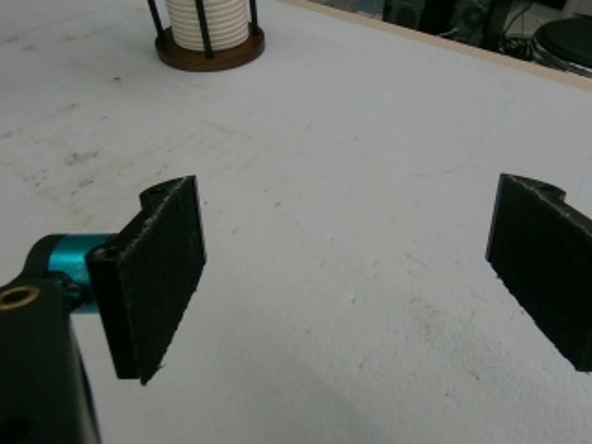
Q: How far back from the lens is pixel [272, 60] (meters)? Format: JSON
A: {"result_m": 0.383}
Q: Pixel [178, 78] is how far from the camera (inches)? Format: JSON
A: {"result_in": 14.2}
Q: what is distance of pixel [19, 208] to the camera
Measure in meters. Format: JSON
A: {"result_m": 0.248}
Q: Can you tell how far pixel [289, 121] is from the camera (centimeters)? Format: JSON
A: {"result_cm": 30.9}
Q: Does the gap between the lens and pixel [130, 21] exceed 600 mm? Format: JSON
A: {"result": false}
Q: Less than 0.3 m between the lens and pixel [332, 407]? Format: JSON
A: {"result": true}
